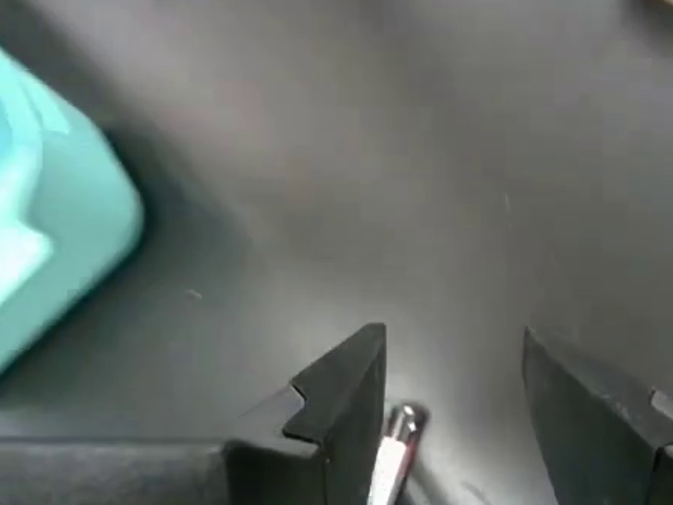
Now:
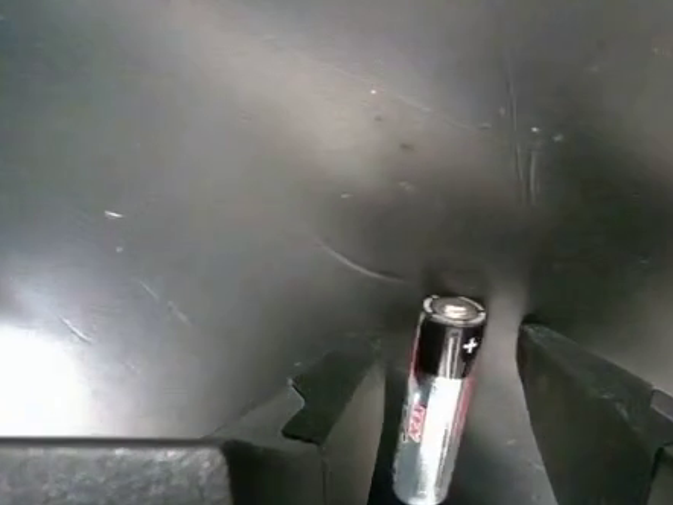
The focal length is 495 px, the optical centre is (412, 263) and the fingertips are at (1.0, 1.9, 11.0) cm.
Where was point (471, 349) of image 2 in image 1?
[413, 429]
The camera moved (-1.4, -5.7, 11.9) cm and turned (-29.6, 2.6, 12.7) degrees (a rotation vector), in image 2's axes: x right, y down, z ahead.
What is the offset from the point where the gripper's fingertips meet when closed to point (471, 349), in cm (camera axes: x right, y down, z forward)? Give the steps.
Match in image 1: (413, 429)
Lens distortion: small
Corrected for the turn = (413, 429) rotated by (29.6, -2.6, -12.7) degrees = (398, 167)
Disparity in y = 167 − 349 = -182 px
Pixels from centre = 167 − 263 = -96 px
Depth = (focal length × move down − pixels from centre × move ahead) ÷ disparity = (495 × (-5.7) − (-96) × 11.9) ÷ (-182) = (-2821.5 − (-1142.4)) ÷ (-182) = -1679.1 ÷ (-182) = 9.2 cm
Right of the camera = (x − centre x) × depth ÷ focal length = (471 − 412) × 9.2 ÷ 495 = 1.1 cm
Down from the camera = (y − centre y) × depth ÷ focal length = (349 − 263) × 9.2 ÷ 495 = 1.6 cm
Offset = (right, down, depth) − fingertips = (1.1, 1.6, 9.2) − (1.0, 1.9, 11.0) = (0.1, -0.3, -1.8) cm
Would the fingertips close on that exact spot? yes
